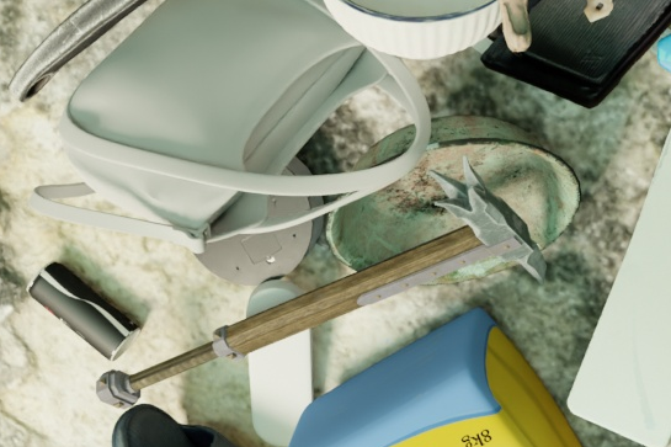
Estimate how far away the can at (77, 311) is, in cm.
81.7
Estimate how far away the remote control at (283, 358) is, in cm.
78.3
